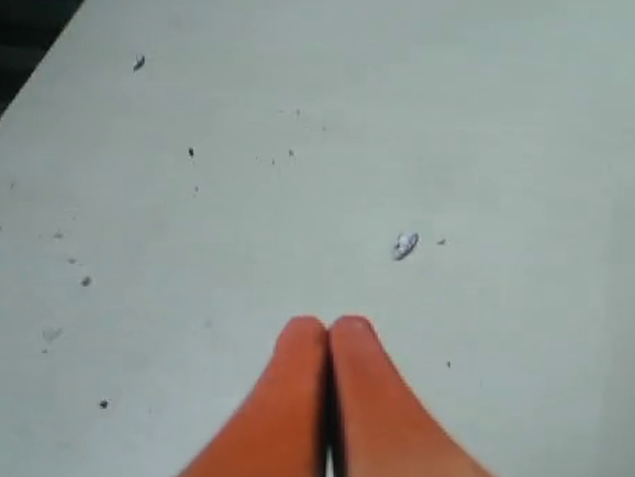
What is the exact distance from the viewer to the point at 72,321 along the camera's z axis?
0.307 m

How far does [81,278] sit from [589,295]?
0.719 feet

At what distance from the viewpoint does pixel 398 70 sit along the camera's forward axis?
1.141 ft

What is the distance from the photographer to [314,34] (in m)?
0.374

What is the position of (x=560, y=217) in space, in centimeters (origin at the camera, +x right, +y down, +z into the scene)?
(10.2, -0.9, 28.6)

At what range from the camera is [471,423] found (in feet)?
0.826

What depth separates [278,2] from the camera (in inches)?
15.51

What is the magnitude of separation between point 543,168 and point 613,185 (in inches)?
1.13

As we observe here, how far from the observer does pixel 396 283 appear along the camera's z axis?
286 millimetres

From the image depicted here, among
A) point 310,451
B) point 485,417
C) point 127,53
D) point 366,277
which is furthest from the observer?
point 127,53

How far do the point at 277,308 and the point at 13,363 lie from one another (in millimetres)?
117

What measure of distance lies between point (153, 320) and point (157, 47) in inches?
6.88

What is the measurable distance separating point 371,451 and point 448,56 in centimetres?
29.9

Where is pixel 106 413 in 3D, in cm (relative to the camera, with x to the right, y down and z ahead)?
(-8.4, 7.0, 28.2)

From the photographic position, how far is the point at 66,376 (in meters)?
0.294

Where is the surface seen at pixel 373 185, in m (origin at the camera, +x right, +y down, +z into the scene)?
(0.026, -0.024, 0.313)

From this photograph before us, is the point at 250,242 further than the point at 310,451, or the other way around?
the point at 250,242

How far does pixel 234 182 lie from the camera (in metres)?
0.329

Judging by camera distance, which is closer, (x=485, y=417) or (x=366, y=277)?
(x=485, y=417)

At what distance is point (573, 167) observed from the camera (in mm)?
298

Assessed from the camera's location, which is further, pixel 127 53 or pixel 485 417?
pixel 127 53

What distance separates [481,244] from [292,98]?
128 mm

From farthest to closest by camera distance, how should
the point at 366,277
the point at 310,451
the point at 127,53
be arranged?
the point at 127,53 > the point at 366,277 > the point at 310,451
